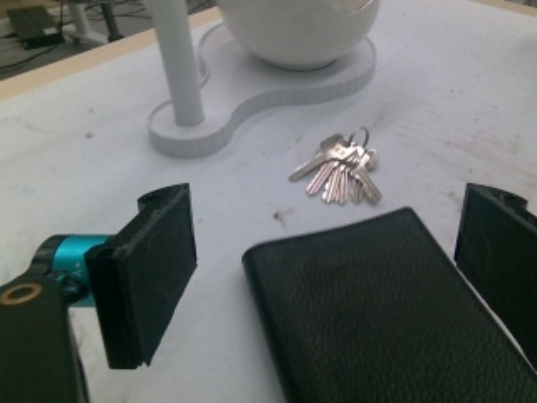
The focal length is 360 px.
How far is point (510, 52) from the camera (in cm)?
40.5
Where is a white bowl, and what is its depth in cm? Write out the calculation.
Position in the image: (299, 32)
Edge pixels: (232, 35), (364, 35)
Size in pixels = 364 - 232 = 132 px
True size ~ 10.7 cm
Distance from the camera = focal length * true size / size in pixels = 360 * 10.7 / 132 = 29.2 cm
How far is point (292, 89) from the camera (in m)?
0.29
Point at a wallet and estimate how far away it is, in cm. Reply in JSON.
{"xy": [383, 331], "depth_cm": 14.8}
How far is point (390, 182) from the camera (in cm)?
24.0
